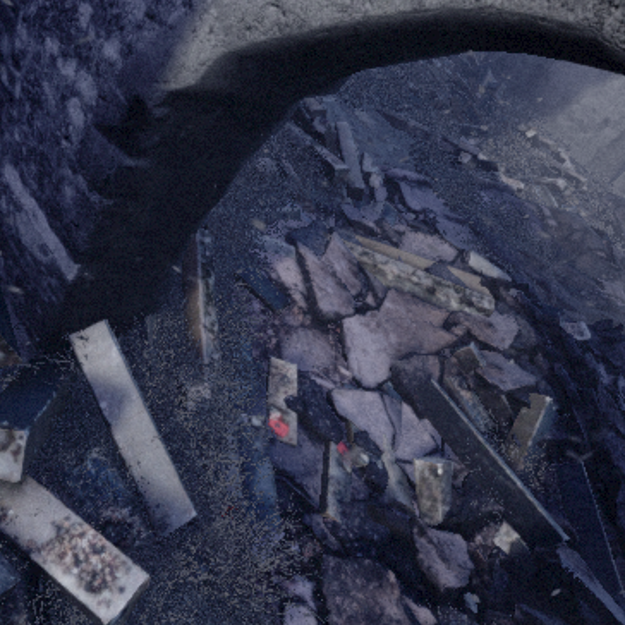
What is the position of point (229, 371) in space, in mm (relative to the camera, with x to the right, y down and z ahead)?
(-591, 393, 3829)

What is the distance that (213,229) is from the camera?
172 inches

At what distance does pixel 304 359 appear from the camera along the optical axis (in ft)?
14.8

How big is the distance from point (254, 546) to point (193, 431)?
2.36 feet

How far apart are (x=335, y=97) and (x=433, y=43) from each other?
780 centimetres

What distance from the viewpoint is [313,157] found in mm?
5995

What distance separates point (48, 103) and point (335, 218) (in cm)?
406

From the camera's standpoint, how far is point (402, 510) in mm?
4090

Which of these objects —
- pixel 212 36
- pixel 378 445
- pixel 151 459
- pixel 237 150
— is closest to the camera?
pixel 212 36

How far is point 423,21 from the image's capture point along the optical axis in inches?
54.4

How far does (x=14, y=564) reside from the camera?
2353mm

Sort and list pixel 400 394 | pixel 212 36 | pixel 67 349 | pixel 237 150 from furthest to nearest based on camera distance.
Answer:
1. pixel 400 394
2. pixel 67 349
3. pixel 237 150
4. pixel 212 36

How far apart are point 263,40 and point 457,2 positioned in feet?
1.89

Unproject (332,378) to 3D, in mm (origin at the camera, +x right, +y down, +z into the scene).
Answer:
(138, 509, 4550)

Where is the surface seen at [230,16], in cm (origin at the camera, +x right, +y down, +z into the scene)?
(-25, -89, 155)

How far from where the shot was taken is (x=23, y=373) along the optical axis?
263 centimetres

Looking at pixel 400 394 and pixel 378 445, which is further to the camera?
pixel 400 394

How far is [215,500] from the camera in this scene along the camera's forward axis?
2961mm

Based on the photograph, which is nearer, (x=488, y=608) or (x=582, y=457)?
(x=488, y=608)

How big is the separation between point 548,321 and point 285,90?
492 centimetres

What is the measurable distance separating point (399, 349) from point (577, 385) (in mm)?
1865

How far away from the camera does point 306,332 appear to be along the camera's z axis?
15.5 feet

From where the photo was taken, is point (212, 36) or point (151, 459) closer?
point (212, 36)
